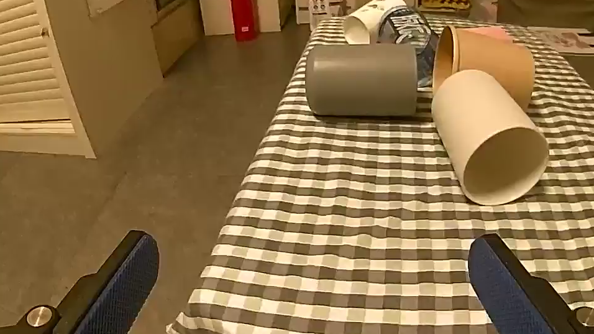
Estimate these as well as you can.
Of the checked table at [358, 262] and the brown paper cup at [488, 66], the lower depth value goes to the checked table.
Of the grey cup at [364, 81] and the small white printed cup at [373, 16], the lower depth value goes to the grey cup.
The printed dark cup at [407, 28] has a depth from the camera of 16.2 inches.
